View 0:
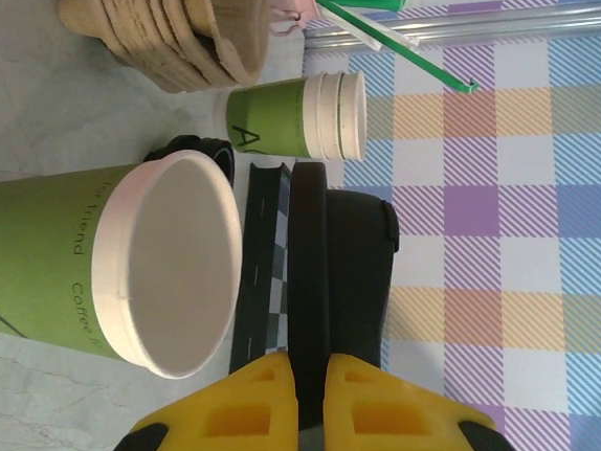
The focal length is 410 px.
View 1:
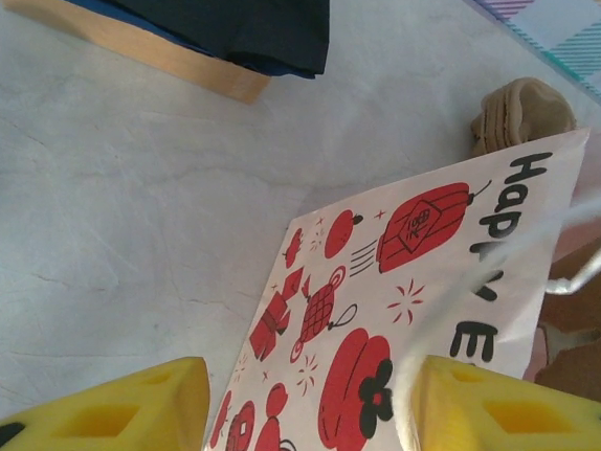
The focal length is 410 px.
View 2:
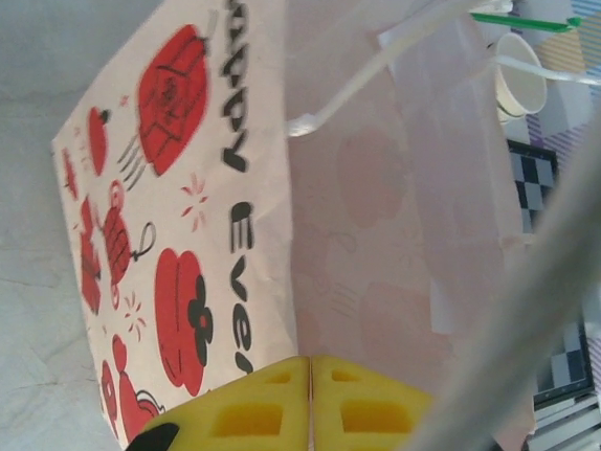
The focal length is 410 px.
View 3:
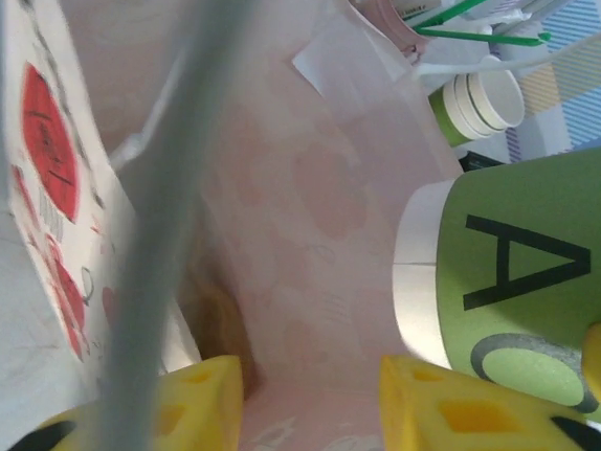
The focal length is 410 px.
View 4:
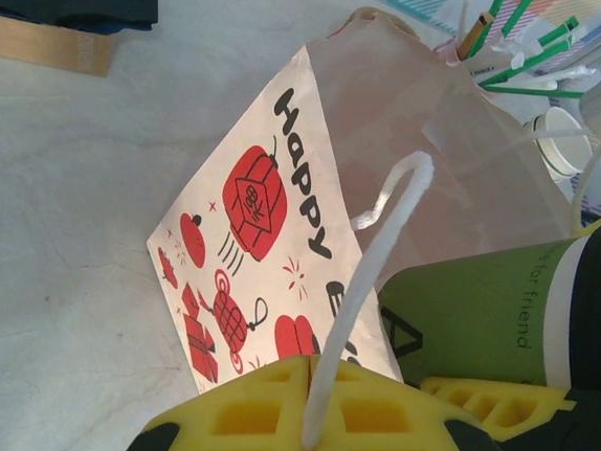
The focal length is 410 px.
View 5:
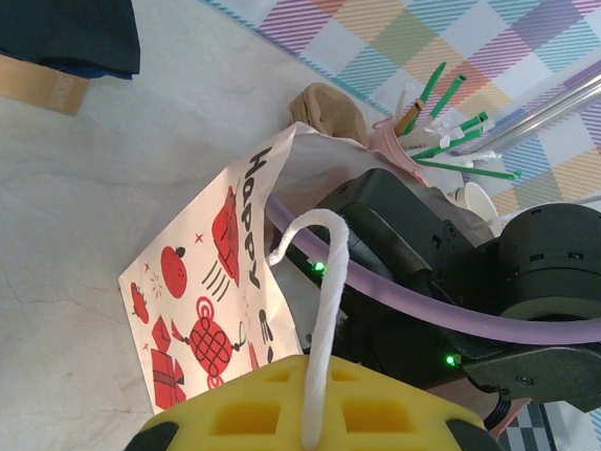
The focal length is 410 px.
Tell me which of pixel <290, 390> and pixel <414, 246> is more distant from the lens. pixel <414, 246>
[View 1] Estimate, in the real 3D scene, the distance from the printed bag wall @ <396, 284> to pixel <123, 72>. 29.4cm
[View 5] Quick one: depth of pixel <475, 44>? 73.9cm
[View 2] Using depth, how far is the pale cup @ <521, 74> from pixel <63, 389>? 50.2cm
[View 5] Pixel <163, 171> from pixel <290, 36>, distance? 39.6cm
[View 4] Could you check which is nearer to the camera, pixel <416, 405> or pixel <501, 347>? pixel <416, 405>
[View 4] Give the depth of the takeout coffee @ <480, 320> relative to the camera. 13.2cm
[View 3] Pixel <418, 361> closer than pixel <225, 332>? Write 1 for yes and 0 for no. 1
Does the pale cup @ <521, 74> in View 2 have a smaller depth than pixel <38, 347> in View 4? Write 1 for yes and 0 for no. 0
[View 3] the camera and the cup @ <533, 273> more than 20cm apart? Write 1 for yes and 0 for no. 0
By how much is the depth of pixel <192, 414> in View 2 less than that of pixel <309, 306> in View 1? 19.4cm
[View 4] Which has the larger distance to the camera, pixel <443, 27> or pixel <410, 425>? pixel <443, 27>
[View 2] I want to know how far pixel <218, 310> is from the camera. 12.8cm
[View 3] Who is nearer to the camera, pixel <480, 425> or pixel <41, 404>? pixel <480, 425>
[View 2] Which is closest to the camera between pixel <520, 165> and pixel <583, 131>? pixel <520, 165>
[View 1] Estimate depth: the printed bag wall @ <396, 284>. 18.7cm
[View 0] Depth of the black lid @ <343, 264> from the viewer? 9.9cm
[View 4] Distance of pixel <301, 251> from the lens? 15.9cm
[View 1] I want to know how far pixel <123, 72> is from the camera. 34.5cm
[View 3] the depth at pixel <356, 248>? 26.1cm
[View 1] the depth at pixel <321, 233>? 30.0cm
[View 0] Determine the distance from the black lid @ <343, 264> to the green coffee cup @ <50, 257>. 9.7cm
